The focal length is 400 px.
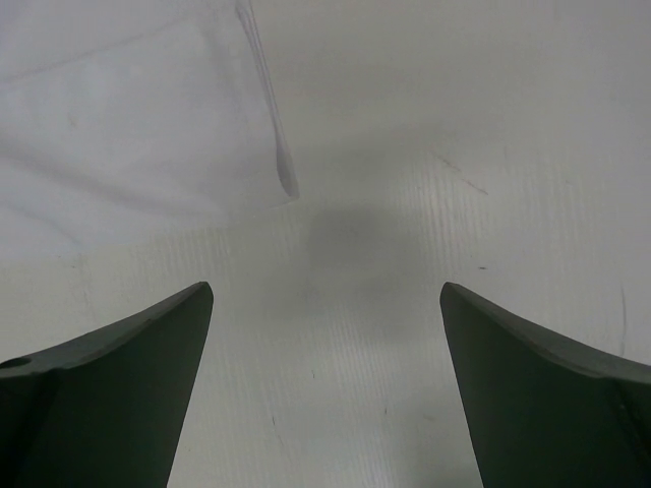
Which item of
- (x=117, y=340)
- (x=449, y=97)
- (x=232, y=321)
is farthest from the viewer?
(x=232, y=321)

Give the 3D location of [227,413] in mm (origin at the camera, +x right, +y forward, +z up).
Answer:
(-73, 292, -121)

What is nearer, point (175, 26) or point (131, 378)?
point (131, 378)

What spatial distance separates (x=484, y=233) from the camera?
0.844ft

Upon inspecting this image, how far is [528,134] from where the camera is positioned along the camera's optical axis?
247 mm

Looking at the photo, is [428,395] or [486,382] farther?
[428,395]

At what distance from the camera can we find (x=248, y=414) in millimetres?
290

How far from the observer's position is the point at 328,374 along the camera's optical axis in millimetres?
280

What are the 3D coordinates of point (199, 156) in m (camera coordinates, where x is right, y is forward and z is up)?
(-0.086, 0.268, 0.063)

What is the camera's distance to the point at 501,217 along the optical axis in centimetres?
25.5

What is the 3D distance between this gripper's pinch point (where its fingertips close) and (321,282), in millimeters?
122

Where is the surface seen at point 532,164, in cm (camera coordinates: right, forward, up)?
(13.0, 24.9, 5.4)

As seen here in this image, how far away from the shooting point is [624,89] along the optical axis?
238 millimetres

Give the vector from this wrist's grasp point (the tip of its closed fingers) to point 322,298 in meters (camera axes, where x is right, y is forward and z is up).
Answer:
(-0.001, 0.124, -0.016)

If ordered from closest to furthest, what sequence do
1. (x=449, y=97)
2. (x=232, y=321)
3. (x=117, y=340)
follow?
(x=117, y=340), (x=449, y=97), (x=232, y=321)

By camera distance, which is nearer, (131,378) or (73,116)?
(131,378)

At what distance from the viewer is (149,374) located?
0.100m

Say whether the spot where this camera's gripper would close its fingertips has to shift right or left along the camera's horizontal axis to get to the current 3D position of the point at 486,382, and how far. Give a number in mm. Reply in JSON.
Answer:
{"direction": "right", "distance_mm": 46}

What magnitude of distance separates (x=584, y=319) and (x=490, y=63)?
0.175m

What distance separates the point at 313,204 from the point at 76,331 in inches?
8.03

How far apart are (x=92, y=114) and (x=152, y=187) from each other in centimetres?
6.5

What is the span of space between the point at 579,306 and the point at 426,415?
0.125 metres

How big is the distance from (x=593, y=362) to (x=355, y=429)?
0.234 metres

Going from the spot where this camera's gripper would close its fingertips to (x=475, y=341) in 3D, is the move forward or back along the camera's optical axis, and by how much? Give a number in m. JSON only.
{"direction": "back", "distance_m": 0.031}

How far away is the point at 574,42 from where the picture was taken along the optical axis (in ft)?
0.781

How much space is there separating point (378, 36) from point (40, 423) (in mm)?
259

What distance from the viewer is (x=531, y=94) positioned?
0.244 m
